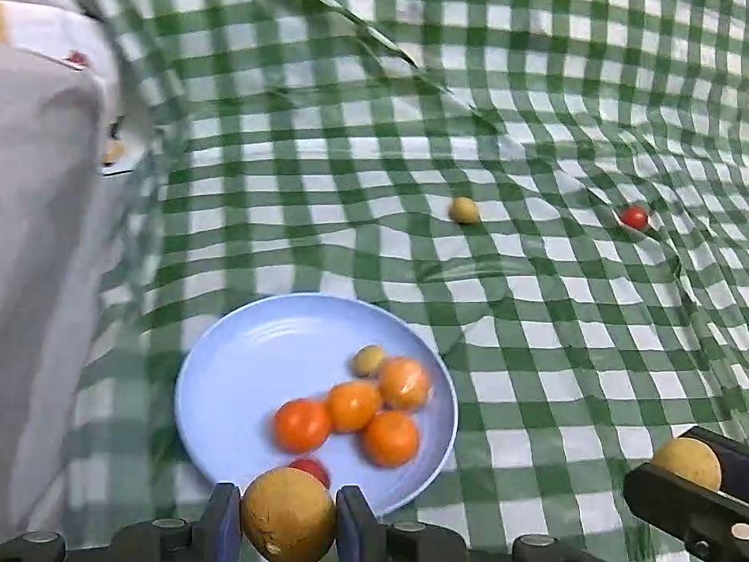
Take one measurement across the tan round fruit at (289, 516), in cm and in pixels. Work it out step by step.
Actual span ≈ 2.2 cm
Edges: (256, 550), (322, 484)
Apparent span = sqrt((322 - 256)^2 + (550 - 484)^2) = 93 px
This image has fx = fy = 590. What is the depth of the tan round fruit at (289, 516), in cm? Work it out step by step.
Depth = focal length * actual span / apparent span = 590 * 2.2 / 93 = 14.0 cm
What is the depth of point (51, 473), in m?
0.368
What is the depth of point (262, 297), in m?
0.471
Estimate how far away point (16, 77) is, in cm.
45.2
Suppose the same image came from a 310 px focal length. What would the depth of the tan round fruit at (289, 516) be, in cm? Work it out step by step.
Depth = focal length * actual span / apparent span = 310 * 2.2 / 93 = 7.3 cm
